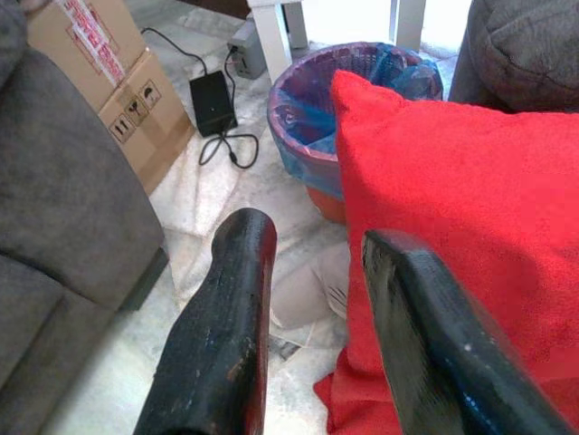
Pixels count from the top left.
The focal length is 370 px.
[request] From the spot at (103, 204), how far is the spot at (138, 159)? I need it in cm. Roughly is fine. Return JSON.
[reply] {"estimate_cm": 29}
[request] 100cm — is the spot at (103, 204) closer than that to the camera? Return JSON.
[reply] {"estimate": true}
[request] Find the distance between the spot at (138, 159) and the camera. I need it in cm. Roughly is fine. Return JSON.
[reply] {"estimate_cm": 82}
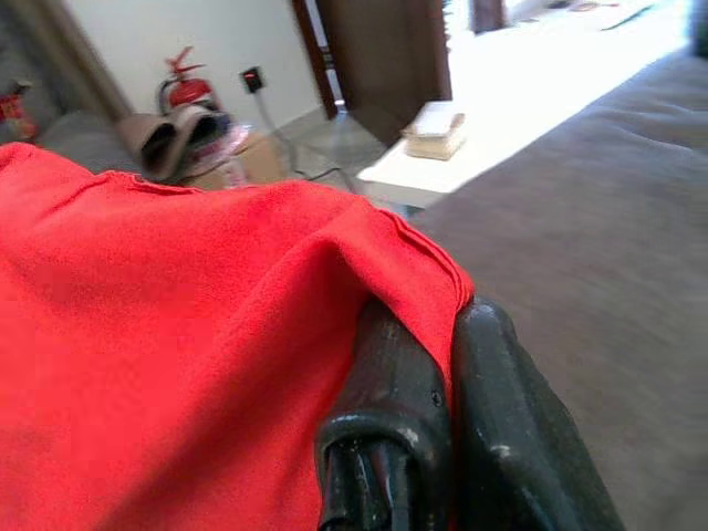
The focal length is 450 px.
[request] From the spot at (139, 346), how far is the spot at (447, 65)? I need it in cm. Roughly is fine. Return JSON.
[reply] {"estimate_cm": 109}
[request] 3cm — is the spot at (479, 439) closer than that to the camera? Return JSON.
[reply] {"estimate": false}
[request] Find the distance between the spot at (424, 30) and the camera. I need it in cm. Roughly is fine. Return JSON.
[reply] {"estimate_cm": 102}
